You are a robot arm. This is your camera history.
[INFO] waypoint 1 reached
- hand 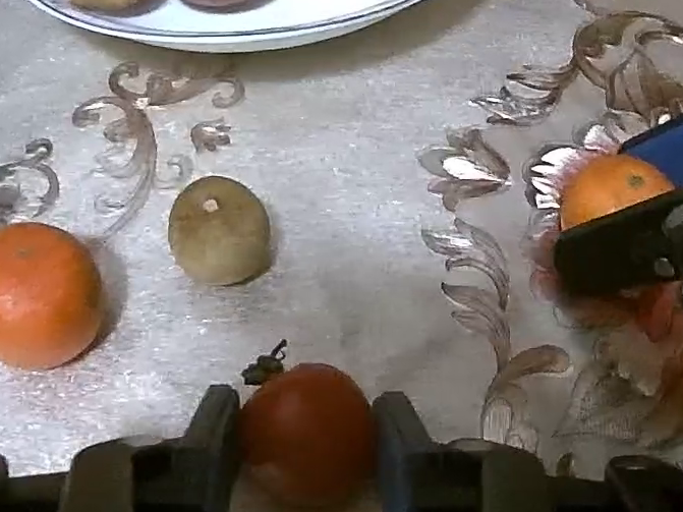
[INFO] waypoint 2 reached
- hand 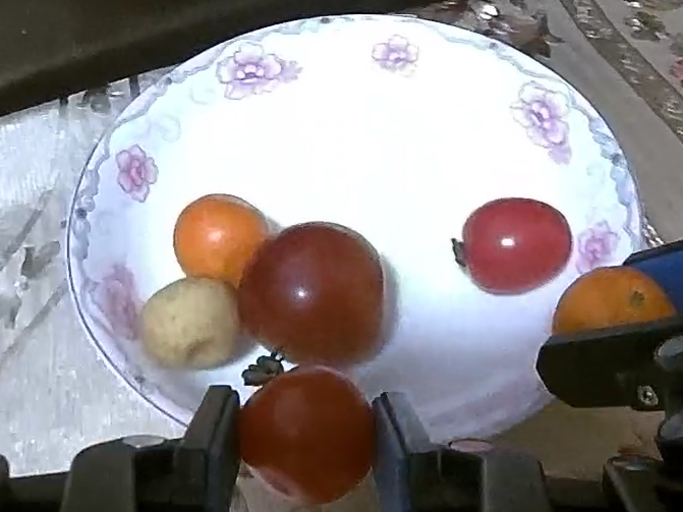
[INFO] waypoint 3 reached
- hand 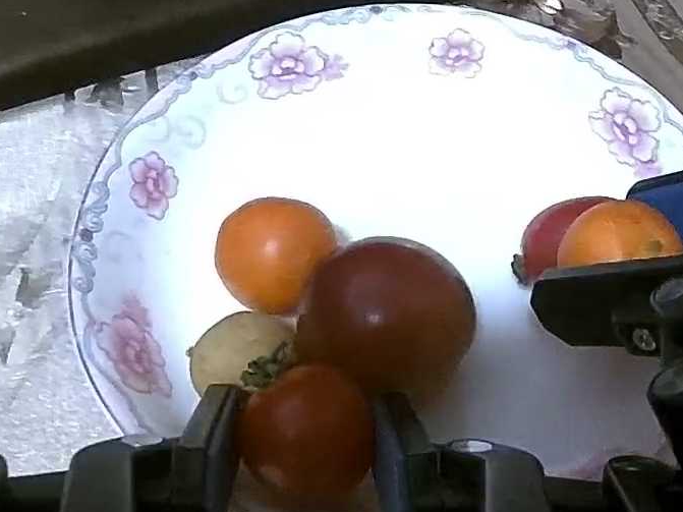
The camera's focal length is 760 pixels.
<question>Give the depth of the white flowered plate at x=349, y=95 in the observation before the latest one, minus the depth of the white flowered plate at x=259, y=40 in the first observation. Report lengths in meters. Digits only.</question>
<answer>0.092</answer>
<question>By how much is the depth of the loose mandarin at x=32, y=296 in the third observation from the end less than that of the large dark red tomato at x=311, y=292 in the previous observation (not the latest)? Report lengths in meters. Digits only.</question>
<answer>0.037</answer>
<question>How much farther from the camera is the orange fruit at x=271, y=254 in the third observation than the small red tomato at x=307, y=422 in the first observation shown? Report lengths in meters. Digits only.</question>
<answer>0.048</answer>
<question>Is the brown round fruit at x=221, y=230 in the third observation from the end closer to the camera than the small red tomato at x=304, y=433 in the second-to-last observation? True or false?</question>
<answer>False</answer>
